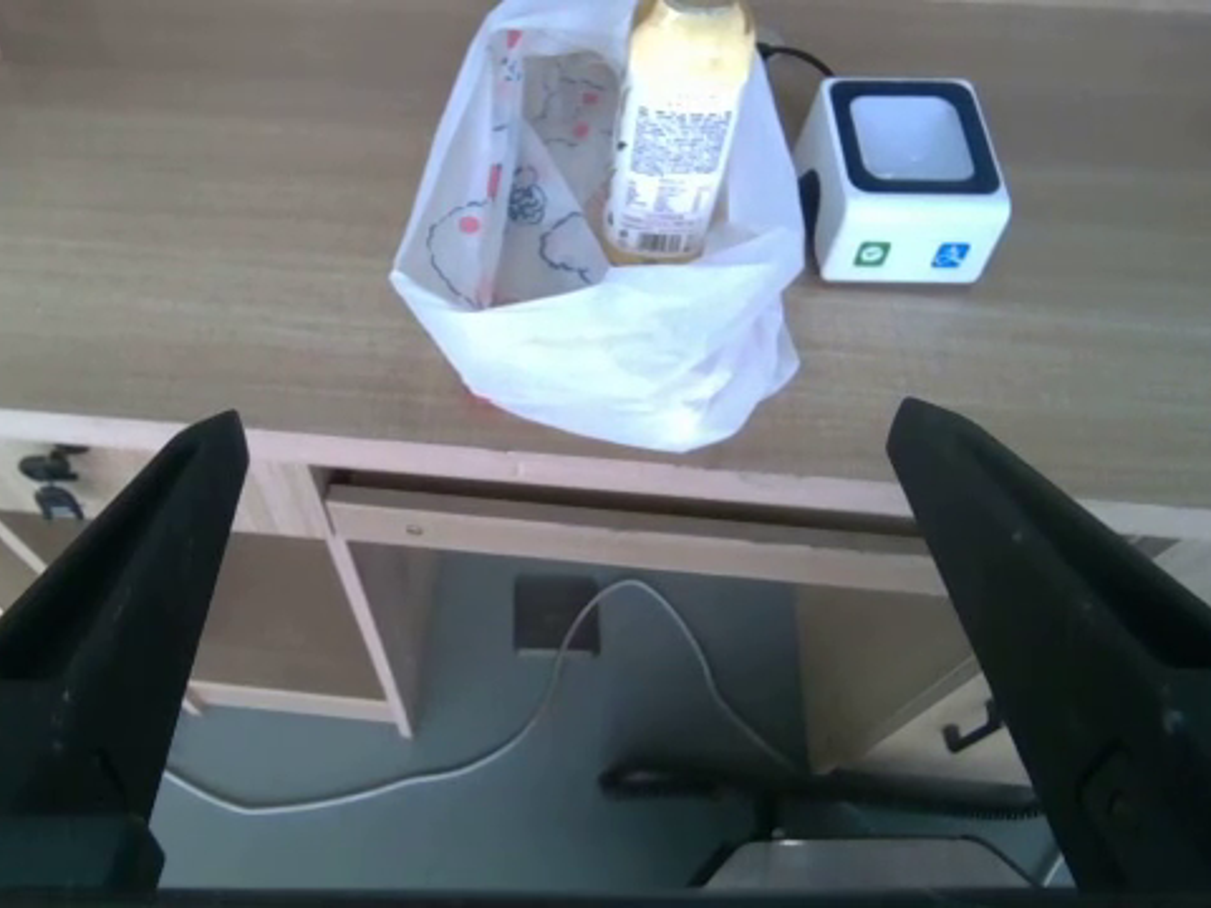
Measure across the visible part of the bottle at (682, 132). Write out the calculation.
Real size: about 5.4 cm
Edges: (619, 123), (729, 139)
Size in pixels = sqrt((729 - 619)^2 + (139 - 123)^2) = 111 px
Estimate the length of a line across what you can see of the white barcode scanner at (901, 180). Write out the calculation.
Real size: about 11.6 cm
Edges: (901, 81), (901, 281)
Size in pixels = 281 - 81 = 200 px
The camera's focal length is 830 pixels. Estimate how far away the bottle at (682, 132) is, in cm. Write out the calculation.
Distance from the camera = focal length * real size / size in pixels = 830 * 5.4 / 111 = 40.4 cm
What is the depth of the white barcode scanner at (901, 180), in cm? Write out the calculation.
Distance from the camera = focal length * real size / size in pixels = 830 * 11.6 / 200 = 48.1 cm
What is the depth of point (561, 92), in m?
0.56
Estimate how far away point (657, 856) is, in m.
0.94
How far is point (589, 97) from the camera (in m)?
0.56
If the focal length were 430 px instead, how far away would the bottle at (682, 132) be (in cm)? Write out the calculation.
Distance from the camera = focal length * real size / size in pixels = 430 * 5.4 / 111 = 20.9 cm
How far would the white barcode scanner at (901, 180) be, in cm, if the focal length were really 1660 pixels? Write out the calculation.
Distance from the camera = focal length * real size / size in pixels = 1660 * 11.6 / 200 = 96.3 cm
